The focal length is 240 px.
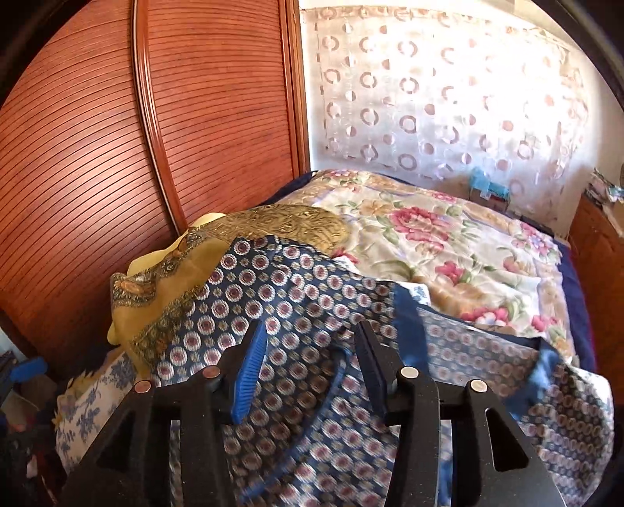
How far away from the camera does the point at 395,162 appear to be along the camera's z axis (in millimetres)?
1723

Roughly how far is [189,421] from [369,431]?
15.0 centimetres

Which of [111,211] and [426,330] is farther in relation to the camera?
[111,211]

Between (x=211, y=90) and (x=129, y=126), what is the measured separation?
319 mm

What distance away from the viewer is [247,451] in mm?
144

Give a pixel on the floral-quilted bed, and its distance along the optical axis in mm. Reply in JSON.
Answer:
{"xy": [448, 250], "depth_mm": 726}

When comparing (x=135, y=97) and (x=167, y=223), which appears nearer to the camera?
(x=135, y=97)

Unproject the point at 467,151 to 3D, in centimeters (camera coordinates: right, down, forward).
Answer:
(110.5, -85.2, 134.7)

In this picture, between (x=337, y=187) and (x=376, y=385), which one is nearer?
(x=376, y=385)

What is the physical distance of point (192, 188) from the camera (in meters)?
0.756

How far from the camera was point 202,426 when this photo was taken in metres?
0.049

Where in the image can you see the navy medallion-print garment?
(312, 296)

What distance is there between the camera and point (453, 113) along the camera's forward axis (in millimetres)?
1241

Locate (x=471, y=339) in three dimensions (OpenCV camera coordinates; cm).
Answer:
(16.4, 6.7, 20.9)

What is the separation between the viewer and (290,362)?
0.194 m

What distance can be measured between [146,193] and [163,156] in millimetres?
125

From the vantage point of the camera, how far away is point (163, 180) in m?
0.644

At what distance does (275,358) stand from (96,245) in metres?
0.692

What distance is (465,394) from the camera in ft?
0.221
